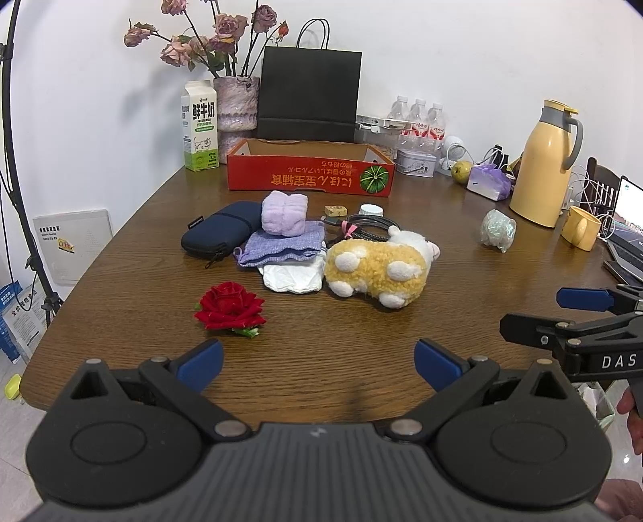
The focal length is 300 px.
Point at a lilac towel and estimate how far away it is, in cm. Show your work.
Location: (282, 211)
Edges: (262, 211), (305, 216)
Span in pixels = √((305 − 262)² + (216 − 211)²) = 43 px
Physical span ≈ 5.4 cm
Distance = focal length × physical span ÷ span in pixels = 300 × 5.4 ÷ 43 = 37.7 cm
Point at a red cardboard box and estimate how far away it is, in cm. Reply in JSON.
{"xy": [257, 164], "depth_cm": 52.8}
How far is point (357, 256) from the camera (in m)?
0.28
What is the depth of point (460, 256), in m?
0.40
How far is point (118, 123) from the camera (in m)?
0.70
